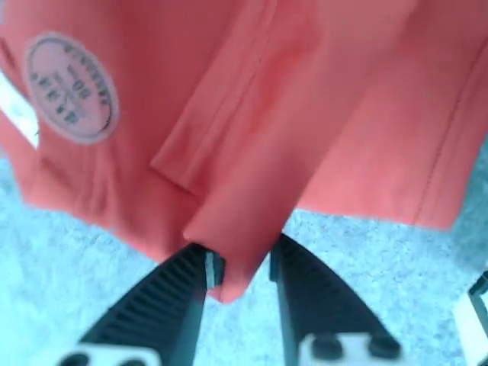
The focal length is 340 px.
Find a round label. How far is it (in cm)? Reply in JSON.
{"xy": [69, 88], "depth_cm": 13.7}
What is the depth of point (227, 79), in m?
0.139
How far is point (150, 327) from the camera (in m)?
0.086
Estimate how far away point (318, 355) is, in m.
0.072
